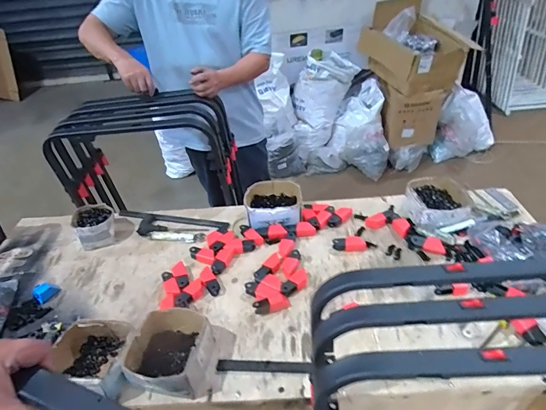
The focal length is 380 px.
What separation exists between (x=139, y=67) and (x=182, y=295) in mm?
686

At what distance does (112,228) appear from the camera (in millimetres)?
1127

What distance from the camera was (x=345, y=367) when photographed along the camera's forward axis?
43.5 centimetres

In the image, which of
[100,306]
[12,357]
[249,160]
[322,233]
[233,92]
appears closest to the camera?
[12,357]

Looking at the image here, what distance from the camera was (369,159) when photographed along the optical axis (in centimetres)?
279.4

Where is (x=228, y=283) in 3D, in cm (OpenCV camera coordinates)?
(-11.4, 20.3, 96.9)

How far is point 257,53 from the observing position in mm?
1329

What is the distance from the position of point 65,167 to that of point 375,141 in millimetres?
2125

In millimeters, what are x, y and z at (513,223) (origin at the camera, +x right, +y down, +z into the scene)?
(672, 52, 1052)

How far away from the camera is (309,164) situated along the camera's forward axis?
2819mm

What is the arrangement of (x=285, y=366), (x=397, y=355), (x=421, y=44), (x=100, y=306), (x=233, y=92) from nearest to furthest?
(x=397, y=355)
(x=285, y=366)
(x=100, y=306)
(x=233, y=92)
(x=421, y=44)

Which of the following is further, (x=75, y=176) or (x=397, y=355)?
(x=75, y=176)

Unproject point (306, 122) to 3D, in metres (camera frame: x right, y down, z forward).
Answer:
(0.252, -0.615, 2.819)

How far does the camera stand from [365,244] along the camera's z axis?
3.381ft

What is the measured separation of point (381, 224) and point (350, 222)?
0.091 meters

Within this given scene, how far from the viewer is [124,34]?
143.6 cm

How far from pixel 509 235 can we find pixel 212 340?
809mm

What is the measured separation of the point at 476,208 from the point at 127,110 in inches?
42.98

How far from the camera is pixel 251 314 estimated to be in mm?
884

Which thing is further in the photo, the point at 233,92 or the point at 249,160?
the point at 249,160

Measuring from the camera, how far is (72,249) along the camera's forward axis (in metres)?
1.135

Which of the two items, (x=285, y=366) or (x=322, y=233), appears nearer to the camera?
(x=285, y=366)

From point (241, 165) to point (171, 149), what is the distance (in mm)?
1316
